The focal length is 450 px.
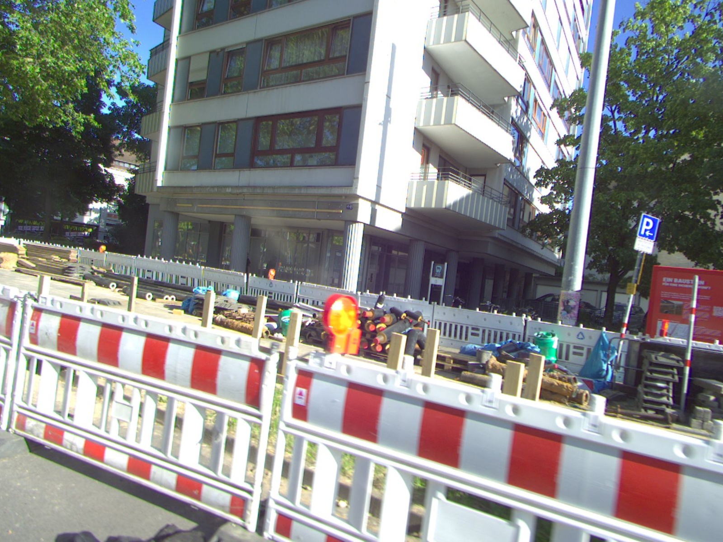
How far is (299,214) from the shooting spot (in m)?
14.9

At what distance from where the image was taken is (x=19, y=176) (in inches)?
1202

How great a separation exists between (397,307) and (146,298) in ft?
27.0

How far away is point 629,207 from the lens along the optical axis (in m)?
17.2

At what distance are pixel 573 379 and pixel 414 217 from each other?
10219 mm

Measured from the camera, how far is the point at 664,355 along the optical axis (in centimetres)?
697

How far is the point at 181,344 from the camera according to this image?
367 inches

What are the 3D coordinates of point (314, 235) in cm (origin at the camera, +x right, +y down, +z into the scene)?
(-190, -134, 1801)

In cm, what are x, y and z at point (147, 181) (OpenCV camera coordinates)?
(-1013, -406, 2146)

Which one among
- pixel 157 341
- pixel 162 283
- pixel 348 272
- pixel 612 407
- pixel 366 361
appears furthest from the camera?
pixel 162 283

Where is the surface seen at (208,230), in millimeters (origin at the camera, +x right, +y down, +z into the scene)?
(-7441, -1889, 21906)

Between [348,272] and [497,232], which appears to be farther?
[497,232]

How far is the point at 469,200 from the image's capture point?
16089mm

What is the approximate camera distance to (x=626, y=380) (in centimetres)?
796

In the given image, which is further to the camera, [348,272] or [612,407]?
[348,272]

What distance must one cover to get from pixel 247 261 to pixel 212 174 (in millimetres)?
3584

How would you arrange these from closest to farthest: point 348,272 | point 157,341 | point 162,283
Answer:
point 157,341
point 348,272
point 162,283

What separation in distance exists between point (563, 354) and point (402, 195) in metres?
8.37

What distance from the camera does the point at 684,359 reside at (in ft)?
24.1

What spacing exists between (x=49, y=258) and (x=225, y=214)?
9.10 m

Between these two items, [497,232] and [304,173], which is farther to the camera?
[497,232]

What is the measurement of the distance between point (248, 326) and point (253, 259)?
32.7 feet

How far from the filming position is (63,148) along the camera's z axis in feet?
108
